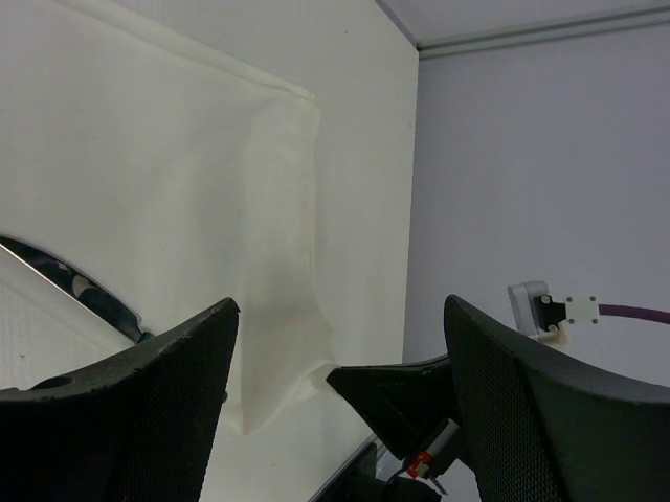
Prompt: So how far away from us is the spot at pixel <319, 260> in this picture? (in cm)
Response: 52 centimetres

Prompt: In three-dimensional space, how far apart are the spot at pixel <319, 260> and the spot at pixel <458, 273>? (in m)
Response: 0.41 metres

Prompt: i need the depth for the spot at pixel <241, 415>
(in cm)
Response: 41 centimetres

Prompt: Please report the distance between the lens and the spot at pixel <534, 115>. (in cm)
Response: 75 centimetres

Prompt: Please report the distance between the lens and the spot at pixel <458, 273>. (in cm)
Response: 84 centimetres

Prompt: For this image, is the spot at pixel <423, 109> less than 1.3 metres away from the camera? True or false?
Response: true

